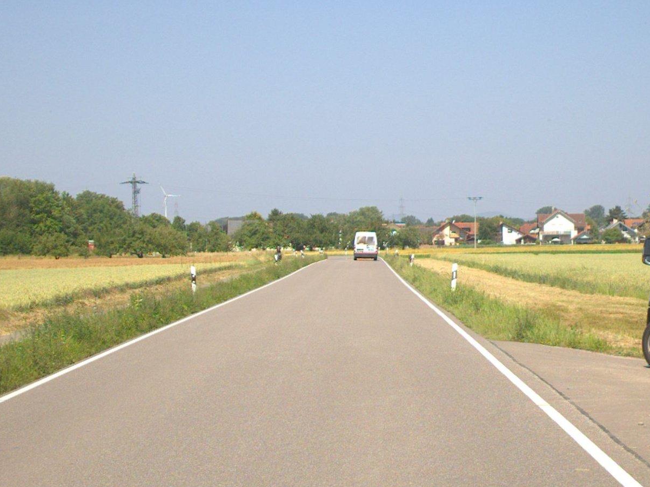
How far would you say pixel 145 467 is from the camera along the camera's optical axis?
41.0 ft

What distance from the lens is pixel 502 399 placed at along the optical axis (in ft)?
57.4

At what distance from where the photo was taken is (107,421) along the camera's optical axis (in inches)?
626

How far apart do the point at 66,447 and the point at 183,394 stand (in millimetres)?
4346

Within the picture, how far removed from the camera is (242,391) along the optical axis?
1895 cm

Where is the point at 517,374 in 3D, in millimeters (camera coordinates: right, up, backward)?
(2139, -1450, -20511)

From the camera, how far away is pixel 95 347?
26390mm

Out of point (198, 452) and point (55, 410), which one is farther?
point (55, 410)

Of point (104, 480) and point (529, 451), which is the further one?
point (529, 451)

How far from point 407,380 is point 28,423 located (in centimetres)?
477

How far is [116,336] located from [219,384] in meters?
9.41

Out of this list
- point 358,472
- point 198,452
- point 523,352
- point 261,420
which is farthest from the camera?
point 523,352

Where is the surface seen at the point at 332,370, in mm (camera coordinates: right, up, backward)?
(85, -1430, -21070)

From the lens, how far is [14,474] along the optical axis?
1257 centimetres

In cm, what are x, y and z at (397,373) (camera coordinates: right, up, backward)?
(82, -145, -2078)

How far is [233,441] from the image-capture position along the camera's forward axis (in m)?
14.0

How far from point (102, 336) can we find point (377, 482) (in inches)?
648

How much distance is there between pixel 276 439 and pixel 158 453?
104cm

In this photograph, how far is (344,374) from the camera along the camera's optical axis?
20.2 m

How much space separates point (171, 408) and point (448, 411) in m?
2.60

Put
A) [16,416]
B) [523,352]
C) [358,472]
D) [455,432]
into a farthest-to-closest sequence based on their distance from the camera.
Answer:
1. [523,352]
2. [16,416]
3. [455,432]
4. [358,472]

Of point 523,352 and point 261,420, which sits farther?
point 523,352

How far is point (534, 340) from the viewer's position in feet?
91.3
